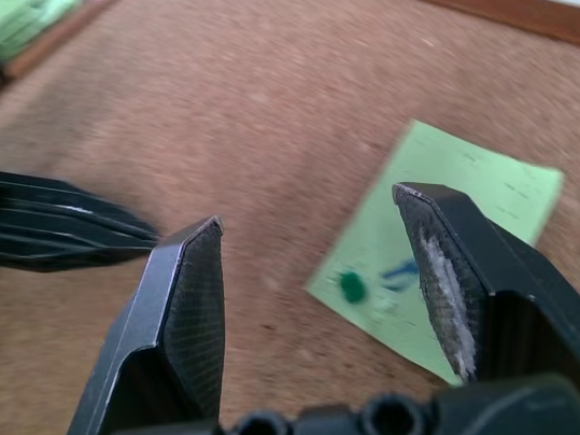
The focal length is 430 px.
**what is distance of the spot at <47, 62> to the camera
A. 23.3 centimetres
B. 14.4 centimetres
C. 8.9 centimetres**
A.

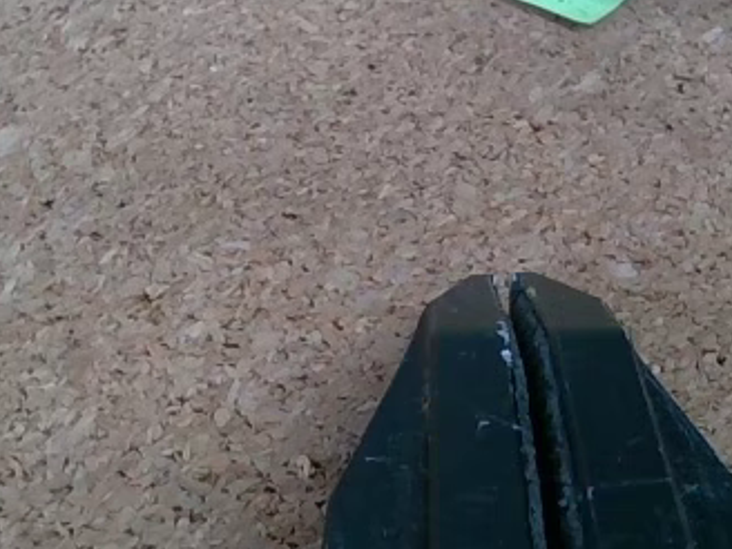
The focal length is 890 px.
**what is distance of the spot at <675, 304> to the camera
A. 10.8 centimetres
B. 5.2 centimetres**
A.

